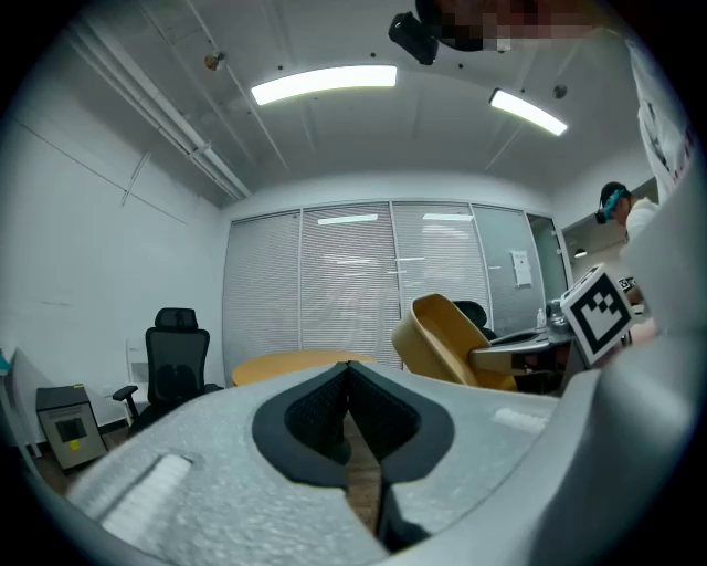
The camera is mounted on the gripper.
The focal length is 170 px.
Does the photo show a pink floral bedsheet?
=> No
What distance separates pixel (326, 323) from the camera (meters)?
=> 1.73 m
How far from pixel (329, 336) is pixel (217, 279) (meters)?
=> 1.70 m
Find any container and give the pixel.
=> (446, 339)
